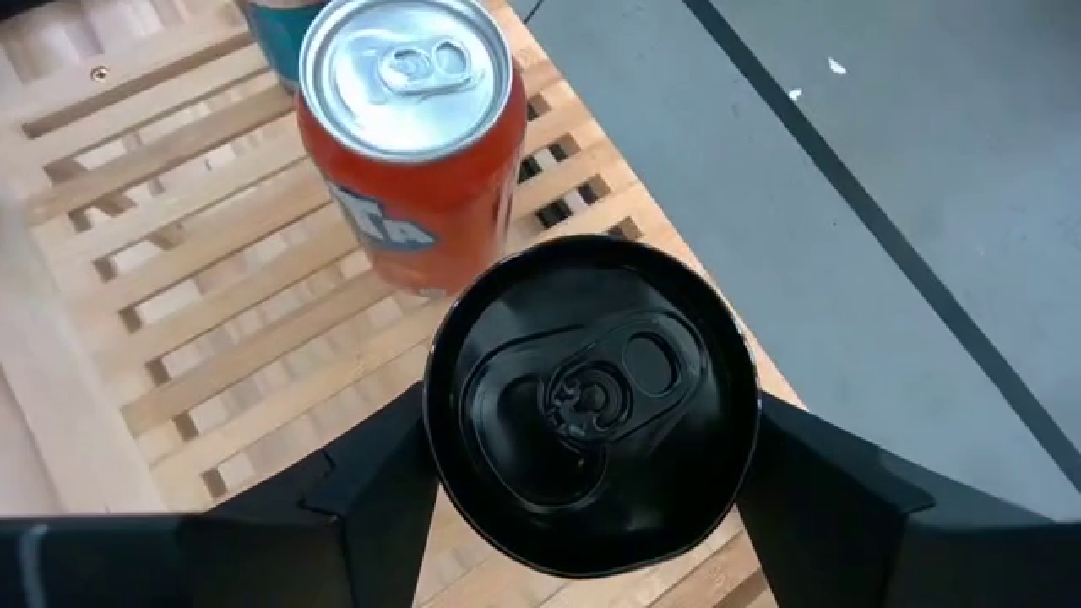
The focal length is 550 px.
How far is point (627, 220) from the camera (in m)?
0.271
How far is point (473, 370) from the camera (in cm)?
9.3
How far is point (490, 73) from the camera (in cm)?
14.5
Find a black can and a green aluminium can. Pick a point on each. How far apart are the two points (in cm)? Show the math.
Black can: at (592, 380), depth ≈ 9.2 cm
Green aluminium can: at (279, 39), depth ≈ 22.4 cm
Difference in the image plane ≈ 16.8 cm
Depth difference = 22.4 − 9.2 = 13.2 cm
Total distance = √(difference in the image plane² + depth difference²) = √(16.8² + 13.2²) = 21.4 cm
